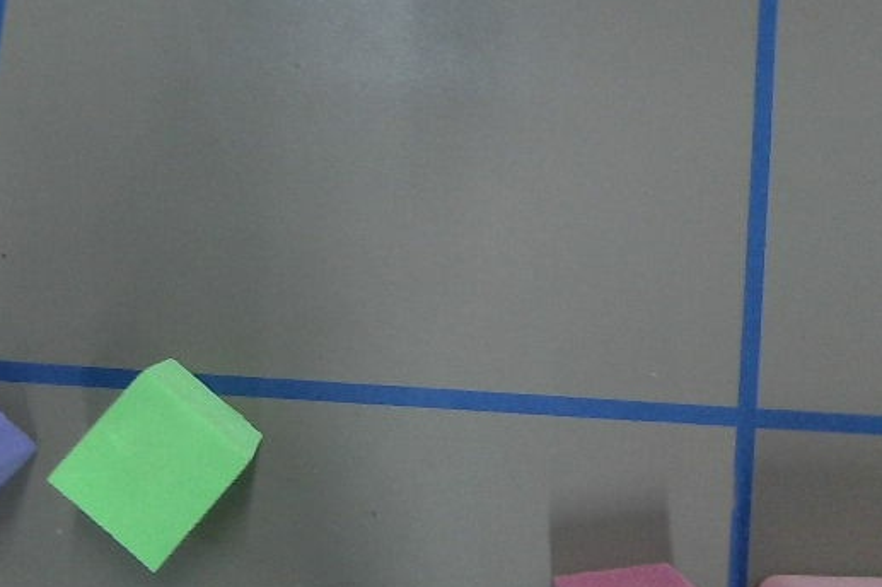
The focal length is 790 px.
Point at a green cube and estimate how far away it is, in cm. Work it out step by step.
Pixel: (164, 453)
Edges: (101, 525), (213, 394)
Size in the image = √((213 - 101)² + (525 - 394)²) = 172 px
Physical size ≈ 7.2 cm
Distance from the camera = focal length · physical size / size in the image = 790 · 7.2 / 172 = 33.1 cm
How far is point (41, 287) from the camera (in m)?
0.391
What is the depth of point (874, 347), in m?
0.402
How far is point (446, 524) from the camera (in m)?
0.391
